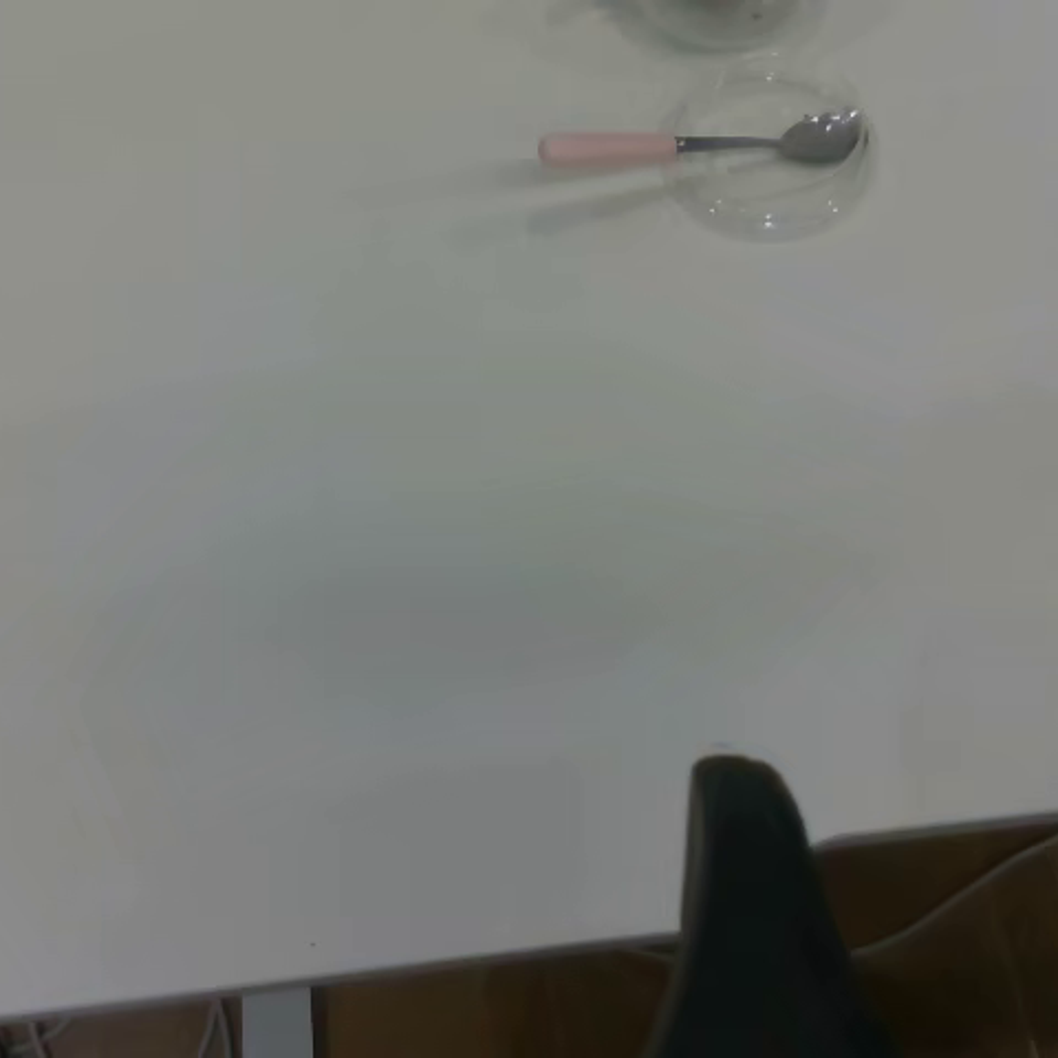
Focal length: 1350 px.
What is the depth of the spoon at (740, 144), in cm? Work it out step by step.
True size ≈ 13.4 cm
Edge pixels: (544, 161), (860, 134)
Size in the image = sqrt((860 - 544)^2 + (161 - 134)^2) = 317 px
Distance from the camera = focal length * true size / size in the image = 1350 * 13.4 / 317 = 57.1 cm
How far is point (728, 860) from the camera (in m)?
0.10
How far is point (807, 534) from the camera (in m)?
0.51
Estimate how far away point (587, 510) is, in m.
0.52
